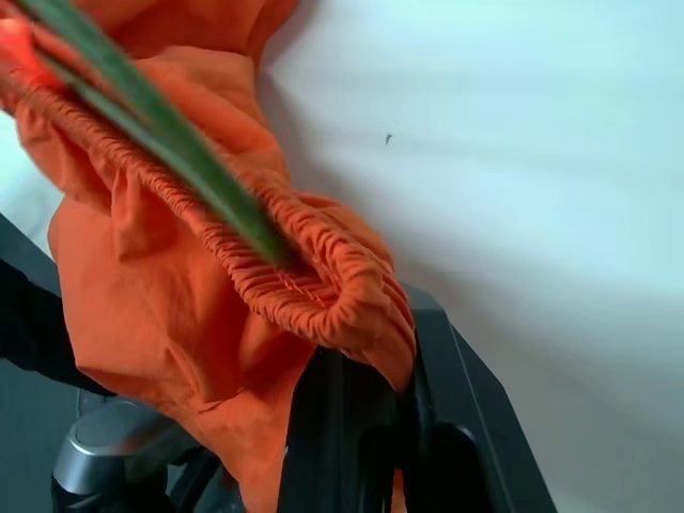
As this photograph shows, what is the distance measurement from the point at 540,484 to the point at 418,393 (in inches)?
0.76

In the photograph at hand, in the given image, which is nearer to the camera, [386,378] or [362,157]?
[386,378]

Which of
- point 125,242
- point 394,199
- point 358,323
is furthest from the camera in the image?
point 394,199

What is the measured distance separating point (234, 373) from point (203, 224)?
1.68 inches

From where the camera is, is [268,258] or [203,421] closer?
[268,258]

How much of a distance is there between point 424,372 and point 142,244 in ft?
0.236

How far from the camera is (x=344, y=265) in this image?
6.0cm

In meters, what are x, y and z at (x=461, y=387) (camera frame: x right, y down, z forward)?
(0.018, 0.019, 0.061)

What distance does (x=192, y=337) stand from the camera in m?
0.091

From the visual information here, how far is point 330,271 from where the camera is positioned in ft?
0.203

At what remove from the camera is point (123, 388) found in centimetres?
13.7

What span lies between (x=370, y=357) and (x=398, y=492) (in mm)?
24

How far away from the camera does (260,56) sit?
26.0 centimetres

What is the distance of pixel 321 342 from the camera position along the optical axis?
2.36 inches

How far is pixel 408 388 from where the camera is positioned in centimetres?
6.3

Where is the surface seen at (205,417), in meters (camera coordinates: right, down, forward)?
(-0.036, 0.043, 0.112)

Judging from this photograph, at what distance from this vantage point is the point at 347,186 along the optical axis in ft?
0.645

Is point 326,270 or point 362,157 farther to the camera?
point 362,157

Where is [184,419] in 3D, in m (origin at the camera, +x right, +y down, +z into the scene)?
(-0.046, 0.048, 0.123)

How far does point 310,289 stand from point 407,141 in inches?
5.74

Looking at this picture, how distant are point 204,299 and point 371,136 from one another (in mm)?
139

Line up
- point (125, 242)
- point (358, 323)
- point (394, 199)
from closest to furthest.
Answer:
point (358, 323)
point (125, 242)
point (394, 199)

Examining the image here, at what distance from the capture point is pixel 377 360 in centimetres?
6.1
